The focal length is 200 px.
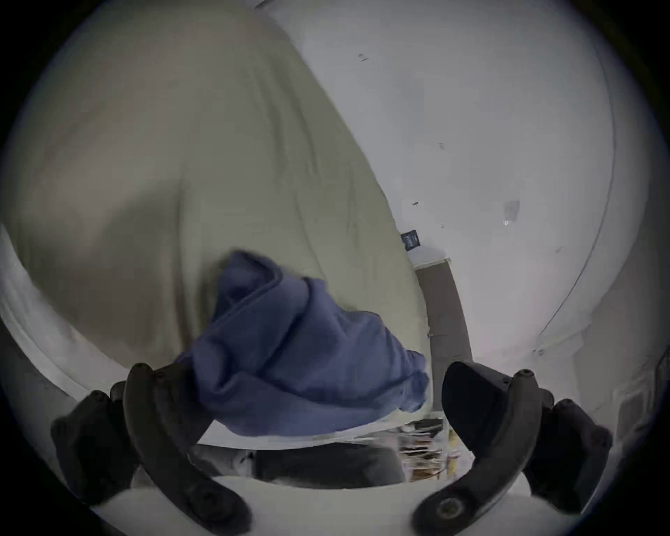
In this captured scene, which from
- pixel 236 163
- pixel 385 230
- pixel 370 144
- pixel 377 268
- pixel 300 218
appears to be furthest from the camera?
pixel 370 144

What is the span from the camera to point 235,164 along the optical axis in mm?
141

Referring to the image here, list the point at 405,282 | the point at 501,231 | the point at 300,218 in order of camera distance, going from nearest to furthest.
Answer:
the point at 300,218, the point at 405,282, the point at 501,231

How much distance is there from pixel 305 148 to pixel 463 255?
1743 mm

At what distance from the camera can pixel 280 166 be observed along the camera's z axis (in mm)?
198

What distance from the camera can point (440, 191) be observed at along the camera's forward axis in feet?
3.770

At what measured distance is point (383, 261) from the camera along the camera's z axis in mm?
545

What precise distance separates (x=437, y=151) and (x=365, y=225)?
3.109ft

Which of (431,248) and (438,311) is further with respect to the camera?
(431,248)

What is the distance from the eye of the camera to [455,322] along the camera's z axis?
1164mm

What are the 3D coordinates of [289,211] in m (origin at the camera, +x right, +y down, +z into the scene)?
(-0.048, -0.061, 0.199)

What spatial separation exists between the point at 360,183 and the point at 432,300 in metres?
1.133

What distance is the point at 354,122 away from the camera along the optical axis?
35.47 inches

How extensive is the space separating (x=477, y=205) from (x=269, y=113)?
1508mm

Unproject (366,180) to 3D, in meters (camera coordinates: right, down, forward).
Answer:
(0.116, -0.330, 0.685)

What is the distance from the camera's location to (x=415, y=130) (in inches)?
34.92

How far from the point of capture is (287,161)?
0.215 meters

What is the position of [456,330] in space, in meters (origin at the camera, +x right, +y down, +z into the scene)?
(0.809, 0.417, 1.127)

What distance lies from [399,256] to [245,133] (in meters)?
0.861

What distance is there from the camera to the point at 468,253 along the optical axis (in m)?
1.517

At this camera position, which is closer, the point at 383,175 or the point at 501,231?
the point at 383,175

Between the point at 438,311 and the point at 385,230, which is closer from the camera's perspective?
the point at 385,230

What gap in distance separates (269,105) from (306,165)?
105mm
